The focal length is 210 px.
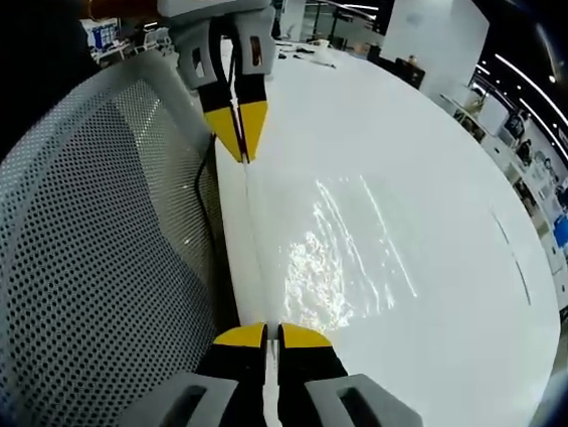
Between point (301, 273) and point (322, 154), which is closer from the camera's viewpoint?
point (301, 273)

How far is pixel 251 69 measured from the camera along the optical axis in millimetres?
127

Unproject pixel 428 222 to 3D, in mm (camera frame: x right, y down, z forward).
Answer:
(210, 10, 255)

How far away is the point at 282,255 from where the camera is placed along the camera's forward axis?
0.192 metres

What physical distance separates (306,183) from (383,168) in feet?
0.482

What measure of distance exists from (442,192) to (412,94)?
85.8 centimetres

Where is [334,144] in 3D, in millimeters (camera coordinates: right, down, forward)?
(81, -110, 320)

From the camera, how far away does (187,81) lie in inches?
4.78

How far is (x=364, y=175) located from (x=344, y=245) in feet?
0.414

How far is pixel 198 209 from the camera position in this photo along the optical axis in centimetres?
20.6

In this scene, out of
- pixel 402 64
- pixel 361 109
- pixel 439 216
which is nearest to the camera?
pixel 439 216

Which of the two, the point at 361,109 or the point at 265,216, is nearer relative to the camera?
the point at 265,216

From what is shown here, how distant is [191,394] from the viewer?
0.042 m

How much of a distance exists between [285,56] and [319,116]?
56.8 cm

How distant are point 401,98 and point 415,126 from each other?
0.297 metres

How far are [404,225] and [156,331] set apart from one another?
0.280 meters

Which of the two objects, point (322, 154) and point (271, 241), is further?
point (322, 154)

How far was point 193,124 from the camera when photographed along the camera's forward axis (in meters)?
0.247

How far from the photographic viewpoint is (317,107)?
40.3 centimetres

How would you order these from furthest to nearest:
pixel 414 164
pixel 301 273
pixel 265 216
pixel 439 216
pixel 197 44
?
pixel 414 164
pixel 439 216
pixel 265 216
pixel 301 273
pixel 197 44

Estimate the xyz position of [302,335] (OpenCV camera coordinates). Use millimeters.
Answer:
(9, 58, 89)

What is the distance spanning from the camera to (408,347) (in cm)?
15.0

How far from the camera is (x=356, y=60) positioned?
1.075 metres
